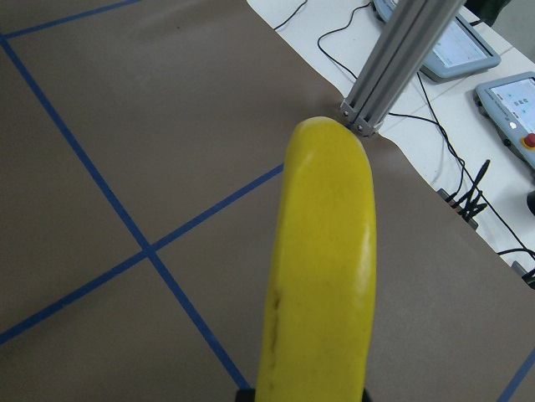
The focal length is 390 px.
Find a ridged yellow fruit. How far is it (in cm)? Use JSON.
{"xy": [320, 301], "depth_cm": 11.4}
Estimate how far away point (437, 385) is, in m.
0.454
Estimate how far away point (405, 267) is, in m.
0.521
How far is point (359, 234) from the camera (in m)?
0.122
